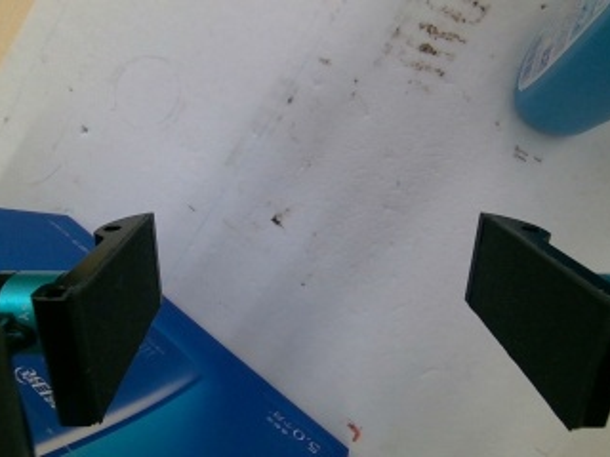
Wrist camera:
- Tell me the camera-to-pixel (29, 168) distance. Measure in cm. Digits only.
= 29.1
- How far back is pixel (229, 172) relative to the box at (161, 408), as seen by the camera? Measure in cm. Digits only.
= 9.4
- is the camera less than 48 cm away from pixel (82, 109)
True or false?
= true
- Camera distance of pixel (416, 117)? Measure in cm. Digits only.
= 24.8
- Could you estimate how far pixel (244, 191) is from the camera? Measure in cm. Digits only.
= 26.4
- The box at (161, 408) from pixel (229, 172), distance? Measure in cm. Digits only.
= 14.7
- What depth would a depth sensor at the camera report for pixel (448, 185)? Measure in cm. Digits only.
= 24.5
